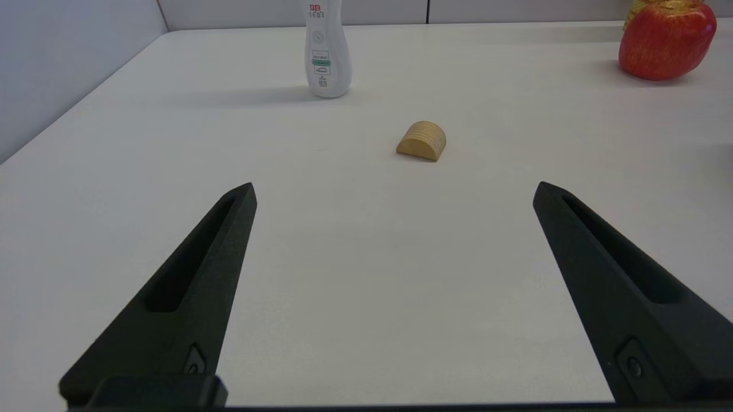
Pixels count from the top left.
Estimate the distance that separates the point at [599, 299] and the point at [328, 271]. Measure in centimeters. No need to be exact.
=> 19
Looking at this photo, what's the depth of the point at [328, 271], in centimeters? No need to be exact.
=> 26
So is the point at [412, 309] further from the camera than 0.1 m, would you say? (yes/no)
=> yes
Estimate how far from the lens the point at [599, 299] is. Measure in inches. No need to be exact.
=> 4
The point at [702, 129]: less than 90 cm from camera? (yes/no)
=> yes
